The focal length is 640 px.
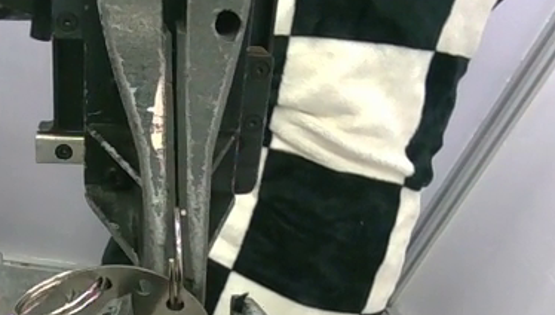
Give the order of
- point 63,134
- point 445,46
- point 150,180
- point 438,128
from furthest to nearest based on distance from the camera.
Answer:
point 438,128 → point 445,46 → point 63,134 → point 150,180

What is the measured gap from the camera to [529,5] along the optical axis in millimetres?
922

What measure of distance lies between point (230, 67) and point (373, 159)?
1.605ft

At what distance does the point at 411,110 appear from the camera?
663mm

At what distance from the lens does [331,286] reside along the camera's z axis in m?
0.681

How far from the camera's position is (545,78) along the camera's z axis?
95.6 cm

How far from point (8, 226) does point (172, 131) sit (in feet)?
2.311

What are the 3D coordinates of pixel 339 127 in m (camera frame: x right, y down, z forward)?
(0.056, -0.027, 0.637)

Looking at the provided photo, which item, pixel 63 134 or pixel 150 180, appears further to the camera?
pixel 63 134

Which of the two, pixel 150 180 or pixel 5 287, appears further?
pixel 5 287

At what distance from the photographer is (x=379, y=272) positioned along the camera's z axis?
27.91 inches

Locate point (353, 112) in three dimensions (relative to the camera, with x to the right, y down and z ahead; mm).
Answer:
(70, -41, 634)

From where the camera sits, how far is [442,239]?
1035 millimetres

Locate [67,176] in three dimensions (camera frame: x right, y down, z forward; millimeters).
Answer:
(-266, 23, 788)

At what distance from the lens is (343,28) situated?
612 mm

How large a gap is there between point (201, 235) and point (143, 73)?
0.154 ft

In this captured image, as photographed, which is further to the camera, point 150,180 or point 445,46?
point 445,46

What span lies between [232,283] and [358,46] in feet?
0.868

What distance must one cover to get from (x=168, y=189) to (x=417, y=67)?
1.712 ft

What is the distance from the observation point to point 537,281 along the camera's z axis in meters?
0.883

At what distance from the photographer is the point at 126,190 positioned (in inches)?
7.89

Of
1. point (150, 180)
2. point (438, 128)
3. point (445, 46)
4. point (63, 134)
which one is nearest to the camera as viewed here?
point (150, 180)

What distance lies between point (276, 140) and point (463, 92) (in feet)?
1.349
